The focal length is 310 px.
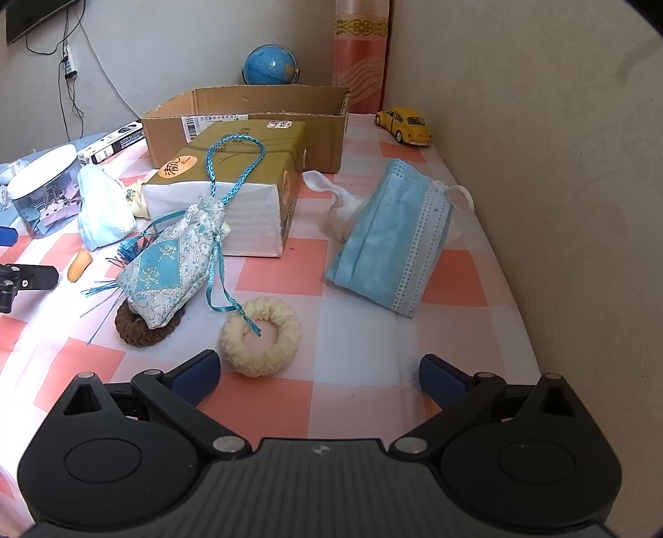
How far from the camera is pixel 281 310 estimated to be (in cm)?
16.4

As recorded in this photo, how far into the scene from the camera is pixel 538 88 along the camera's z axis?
0.497 feet

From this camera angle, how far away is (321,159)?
0.954ft

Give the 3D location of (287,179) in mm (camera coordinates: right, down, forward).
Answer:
(-22, -69, 197)

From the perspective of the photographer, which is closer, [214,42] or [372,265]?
[372,265]

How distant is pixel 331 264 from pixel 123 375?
5.58 inches

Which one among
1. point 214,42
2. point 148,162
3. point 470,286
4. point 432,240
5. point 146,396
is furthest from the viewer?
point 214,42

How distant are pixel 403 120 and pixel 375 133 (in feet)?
0.17

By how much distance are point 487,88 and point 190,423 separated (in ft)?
1.13

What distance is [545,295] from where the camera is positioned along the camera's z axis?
16.6 cm

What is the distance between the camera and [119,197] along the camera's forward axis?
21.2 centimetres

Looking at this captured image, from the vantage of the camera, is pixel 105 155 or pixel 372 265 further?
pixel 105 155

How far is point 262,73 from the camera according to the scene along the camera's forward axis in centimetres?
89.9

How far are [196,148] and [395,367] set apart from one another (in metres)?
0.20

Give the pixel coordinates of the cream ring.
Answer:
(260, 342)

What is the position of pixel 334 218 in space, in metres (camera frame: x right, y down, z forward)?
(0.009, -0.045, 0.210)

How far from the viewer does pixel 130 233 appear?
0.724 feet

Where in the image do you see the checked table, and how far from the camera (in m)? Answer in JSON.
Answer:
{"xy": [373, 397], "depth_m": 0.142}

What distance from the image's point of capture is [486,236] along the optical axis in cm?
25.1
